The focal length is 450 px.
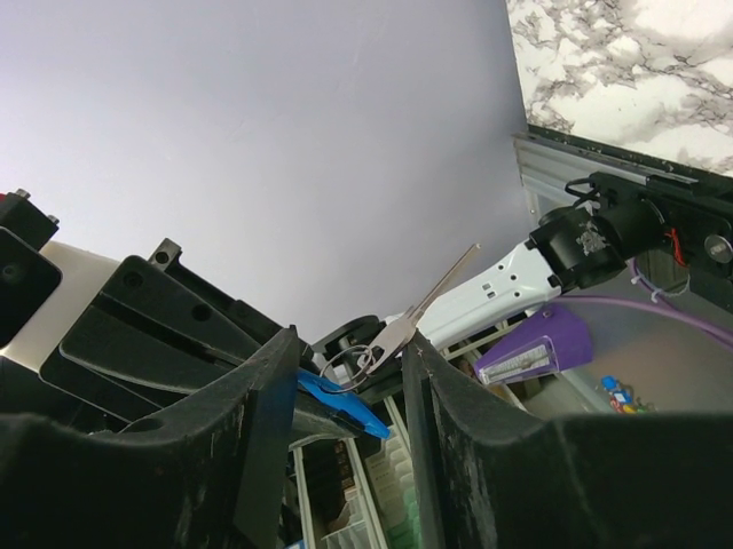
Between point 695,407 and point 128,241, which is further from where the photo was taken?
point 128,241

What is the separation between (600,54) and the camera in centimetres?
48.2

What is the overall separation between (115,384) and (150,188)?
524 millimetres

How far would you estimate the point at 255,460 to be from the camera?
0.091 m

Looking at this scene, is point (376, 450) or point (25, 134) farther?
point (376, 450)

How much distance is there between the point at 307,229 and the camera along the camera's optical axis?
0.724 meters

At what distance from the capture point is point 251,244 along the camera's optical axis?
0.712 m

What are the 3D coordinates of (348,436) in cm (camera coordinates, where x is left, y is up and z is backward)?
(0.8, -5.8, -16.4)

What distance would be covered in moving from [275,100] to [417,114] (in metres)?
0.213

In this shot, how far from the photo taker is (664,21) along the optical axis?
395mm

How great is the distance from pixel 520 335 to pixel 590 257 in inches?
15.77

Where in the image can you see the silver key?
(430,300)

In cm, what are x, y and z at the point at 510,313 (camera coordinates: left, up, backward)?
(-15.4, -4.1, -49.3)

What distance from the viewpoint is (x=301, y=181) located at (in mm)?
688

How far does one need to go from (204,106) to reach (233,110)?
38 mm

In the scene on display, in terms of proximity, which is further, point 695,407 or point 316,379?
point 695,407

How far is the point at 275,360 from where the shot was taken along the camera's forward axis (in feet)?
0.362

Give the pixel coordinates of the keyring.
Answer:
(341, 368)

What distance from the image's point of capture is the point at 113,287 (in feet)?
0.612
